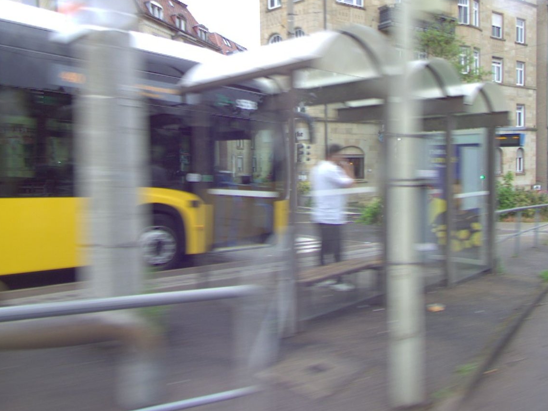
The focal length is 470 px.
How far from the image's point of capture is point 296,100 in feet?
13.2

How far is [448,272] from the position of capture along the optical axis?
647cm

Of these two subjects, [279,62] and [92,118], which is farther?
[279,62]

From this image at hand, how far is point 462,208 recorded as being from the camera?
7645 mm

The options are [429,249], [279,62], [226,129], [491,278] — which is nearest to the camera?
[429,249]

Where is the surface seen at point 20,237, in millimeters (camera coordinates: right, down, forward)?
(-2904, 347, 5208)

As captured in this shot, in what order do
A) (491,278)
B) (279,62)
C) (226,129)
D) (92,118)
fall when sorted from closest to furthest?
(92,118), (279,62), (491,278), (226,129)

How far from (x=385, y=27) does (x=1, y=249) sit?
4.57m

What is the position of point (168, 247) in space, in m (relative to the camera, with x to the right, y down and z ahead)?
(-1.55, 0.59, 6.82)

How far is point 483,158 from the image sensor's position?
7.38 metres

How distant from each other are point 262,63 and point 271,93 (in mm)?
1866

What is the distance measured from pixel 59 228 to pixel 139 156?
2510 millimetres

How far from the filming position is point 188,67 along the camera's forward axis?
5.01 metres

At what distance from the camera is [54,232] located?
18.0 ft

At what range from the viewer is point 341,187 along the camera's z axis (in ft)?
18.5

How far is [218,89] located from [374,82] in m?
2.85

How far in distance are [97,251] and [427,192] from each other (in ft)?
14.6

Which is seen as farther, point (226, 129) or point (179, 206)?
point (226, 129)

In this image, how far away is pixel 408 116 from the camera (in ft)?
9.59

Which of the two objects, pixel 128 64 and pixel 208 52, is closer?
pixel 128 64

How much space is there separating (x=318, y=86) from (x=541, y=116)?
4546 centimetres

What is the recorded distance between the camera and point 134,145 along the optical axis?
11.8 ft

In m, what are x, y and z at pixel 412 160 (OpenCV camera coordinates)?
(0.86, -0.27, 3.01)
